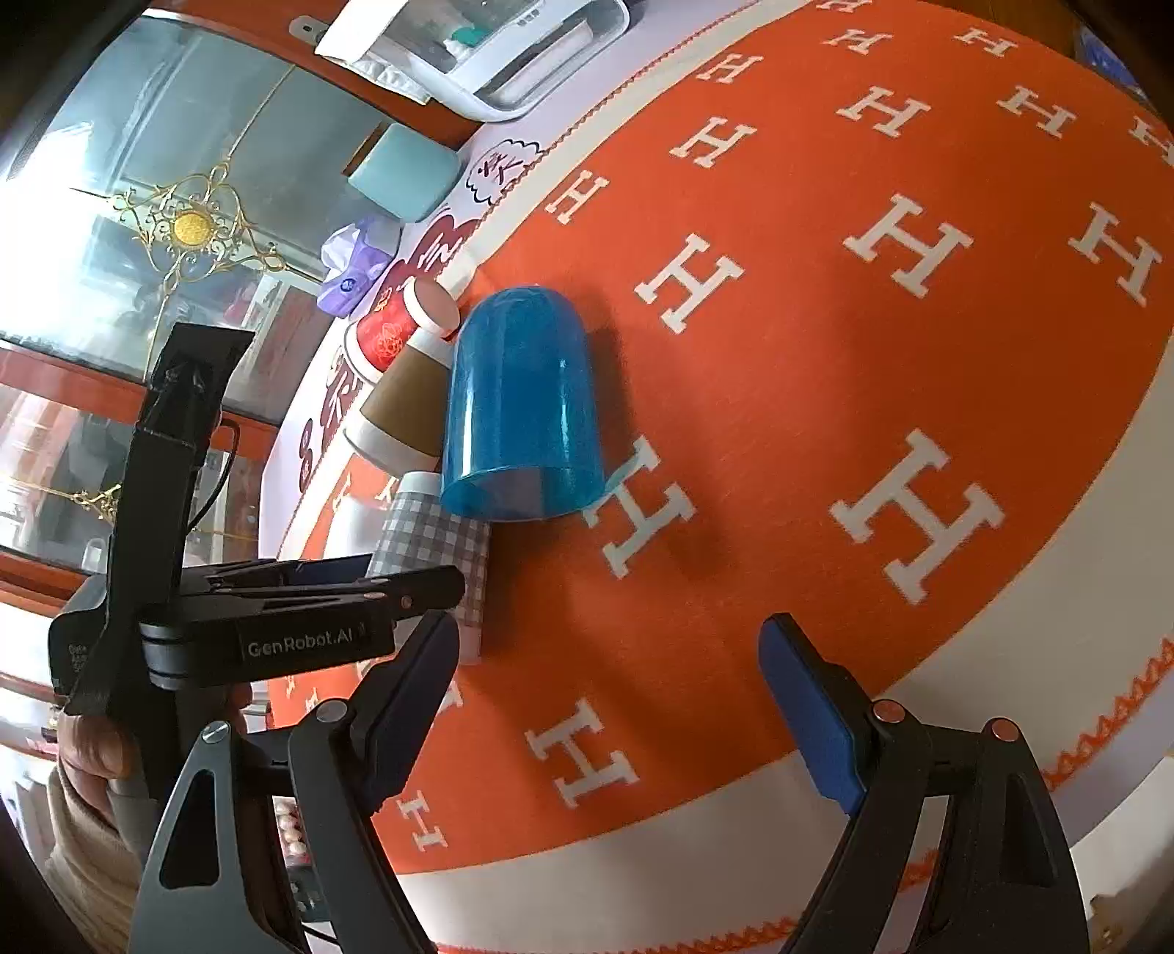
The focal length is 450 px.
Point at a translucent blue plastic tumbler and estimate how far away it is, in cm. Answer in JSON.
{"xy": [523, 432], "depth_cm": 18.3}
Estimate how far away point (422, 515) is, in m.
0.221
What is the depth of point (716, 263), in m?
0.205
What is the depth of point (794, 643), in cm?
9.9
